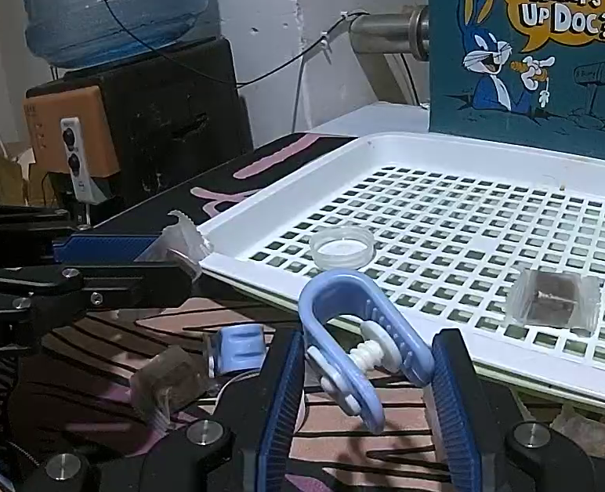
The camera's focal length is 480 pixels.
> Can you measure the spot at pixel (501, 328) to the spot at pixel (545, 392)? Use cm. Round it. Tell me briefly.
Best guess: 7 cm.
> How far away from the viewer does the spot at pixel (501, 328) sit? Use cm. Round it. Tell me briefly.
The depth is 23 cm.
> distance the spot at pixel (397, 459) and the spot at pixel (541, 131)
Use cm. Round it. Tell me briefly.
approx 43 cm
